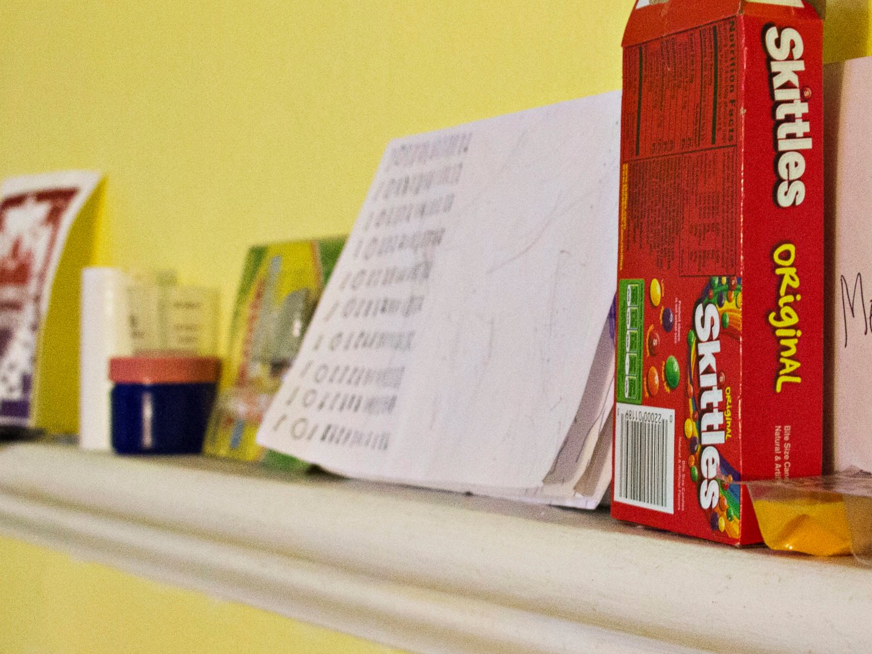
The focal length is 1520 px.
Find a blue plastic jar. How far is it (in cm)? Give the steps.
Location: (162, 401)
Edge pixels: (112, 435), (220, 363)
Size in pixels = √((220 - 112)² + (435 - 363)²) = 130 px
True size ≈ 6.4 cm
Depth = focal length × true size / size in pixels = 1520 × 6.4 / 130 = 74.8 cm
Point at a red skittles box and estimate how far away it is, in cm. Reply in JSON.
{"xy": [718, 243], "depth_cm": 46.5}
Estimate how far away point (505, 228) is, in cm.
59.0
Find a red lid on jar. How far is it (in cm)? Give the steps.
Location: (165, 369)
Edge pixels: (112, 369), (221, 366)
Size in pixels = √((221 - 112)² + (369 - 366)²) = 109 px
True size ≈ 5.4 cm
Depth = focal length × true size / size in pixels = 1520 × 5.4 / 109 = 75.3 cm
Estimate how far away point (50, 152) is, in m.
0.994
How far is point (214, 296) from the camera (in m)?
0.799
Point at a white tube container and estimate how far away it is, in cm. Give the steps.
Location: (101, 350)
Edge pixels: (91, 448), (109, 266)
Size in pixels = √((109 - 91)² + (448 - 266)²) = 183 px
True size ≈ 9.4 cm
Depth = focal length × true size / size in pixels = 1520 × 9.4 / 183 = 78.1 cm
